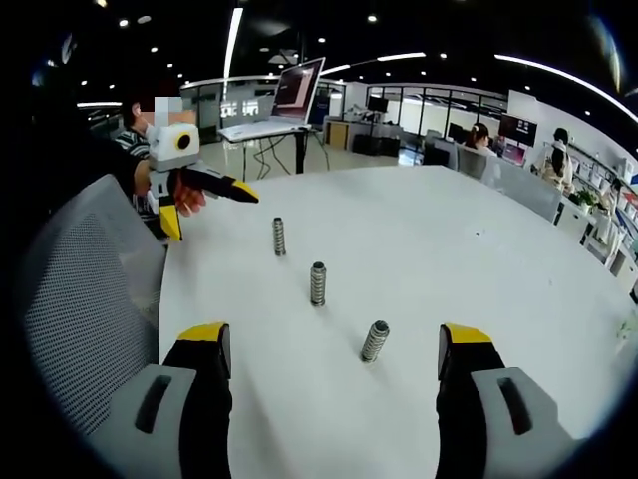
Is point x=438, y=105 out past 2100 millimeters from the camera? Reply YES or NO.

YES

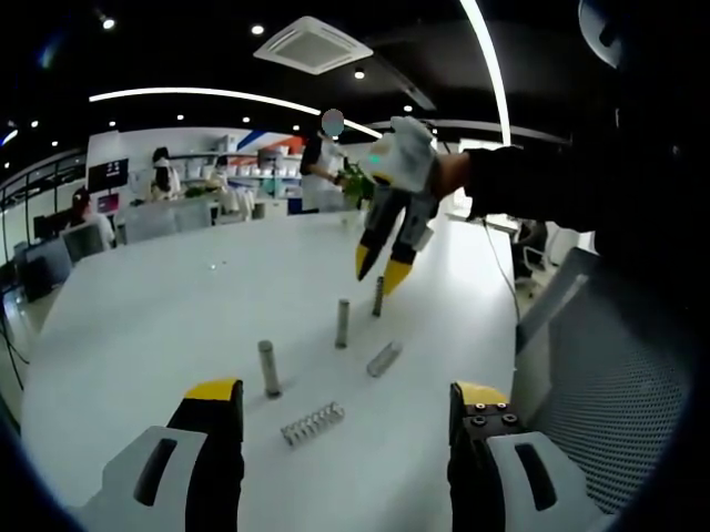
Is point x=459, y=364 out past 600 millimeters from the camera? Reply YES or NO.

NO

